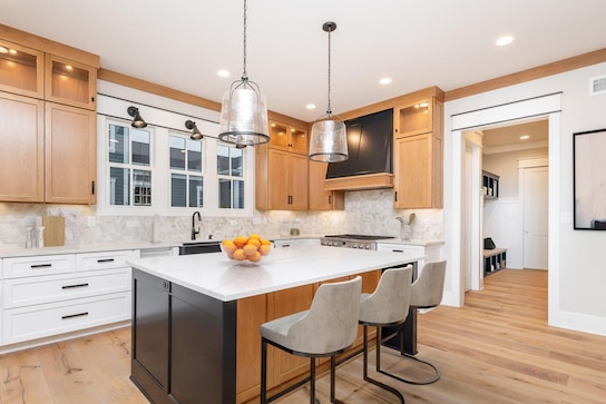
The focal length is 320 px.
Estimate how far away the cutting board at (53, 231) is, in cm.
329.5
